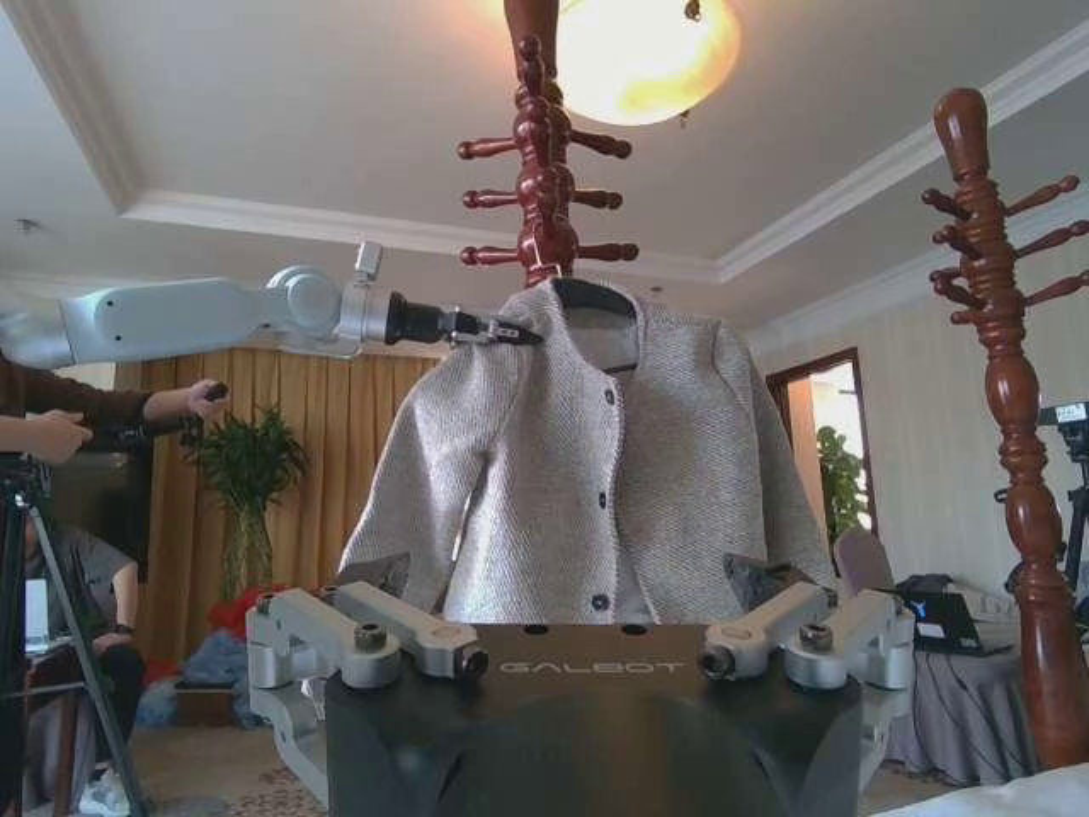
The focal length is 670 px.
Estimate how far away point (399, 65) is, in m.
2.436
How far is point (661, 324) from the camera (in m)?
0.831
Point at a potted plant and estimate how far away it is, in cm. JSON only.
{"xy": [247, 460], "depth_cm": 425.6}
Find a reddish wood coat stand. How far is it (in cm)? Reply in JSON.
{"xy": [1057, 681], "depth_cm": 112.6}
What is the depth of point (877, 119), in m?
2.845
